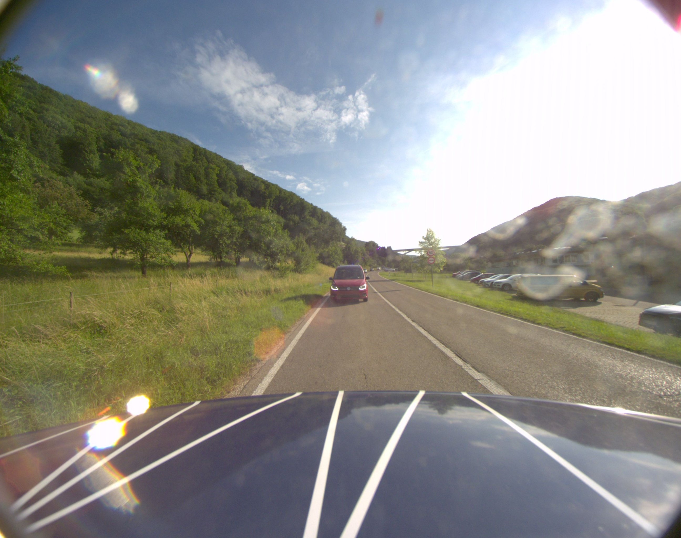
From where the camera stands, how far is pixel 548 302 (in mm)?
17574

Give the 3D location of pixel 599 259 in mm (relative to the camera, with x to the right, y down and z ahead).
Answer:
(31792, -1491, 29547)

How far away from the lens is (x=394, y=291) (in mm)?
16233

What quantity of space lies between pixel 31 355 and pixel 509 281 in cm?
3147

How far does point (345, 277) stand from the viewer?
41.2 ft

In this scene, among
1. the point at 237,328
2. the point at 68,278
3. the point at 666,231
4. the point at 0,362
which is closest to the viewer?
the point at 0,362

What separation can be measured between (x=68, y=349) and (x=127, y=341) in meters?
1.08

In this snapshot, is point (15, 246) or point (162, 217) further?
point (162, 217)

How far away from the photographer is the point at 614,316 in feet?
41.5

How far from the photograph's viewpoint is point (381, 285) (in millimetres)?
22089

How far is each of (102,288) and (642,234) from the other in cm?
4419

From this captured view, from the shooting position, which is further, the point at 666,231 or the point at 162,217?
the point at 666,231

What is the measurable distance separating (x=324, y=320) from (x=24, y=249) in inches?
515

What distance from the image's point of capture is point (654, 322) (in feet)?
29.5

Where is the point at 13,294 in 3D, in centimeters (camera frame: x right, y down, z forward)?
(-1466, 103, 1067)

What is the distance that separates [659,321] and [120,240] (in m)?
26.5

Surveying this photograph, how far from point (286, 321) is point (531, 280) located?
63.1 feet

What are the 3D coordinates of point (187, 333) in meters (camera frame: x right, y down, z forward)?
(-4.10, 1.64, 6.37)

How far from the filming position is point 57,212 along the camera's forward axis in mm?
30150

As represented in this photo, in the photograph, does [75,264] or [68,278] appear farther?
[75,264]

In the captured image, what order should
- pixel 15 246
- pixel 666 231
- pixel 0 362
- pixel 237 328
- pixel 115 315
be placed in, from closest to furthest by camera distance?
pixel 0 362 → pixel 237 328 → pixel 115 315 → pixel 15 246 → pixel 666 231

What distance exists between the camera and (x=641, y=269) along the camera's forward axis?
2296 cm

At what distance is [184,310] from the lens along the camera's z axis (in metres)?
7.68
